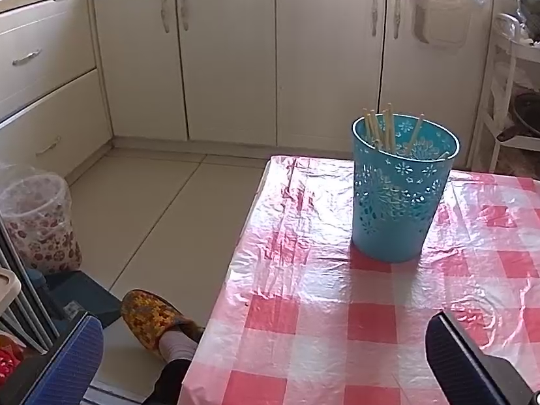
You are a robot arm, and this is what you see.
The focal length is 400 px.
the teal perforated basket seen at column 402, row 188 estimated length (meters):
0.20
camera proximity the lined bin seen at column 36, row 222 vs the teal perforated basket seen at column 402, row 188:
teal perforated basket
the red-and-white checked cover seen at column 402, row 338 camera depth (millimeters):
397
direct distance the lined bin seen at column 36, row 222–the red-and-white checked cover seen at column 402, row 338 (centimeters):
93
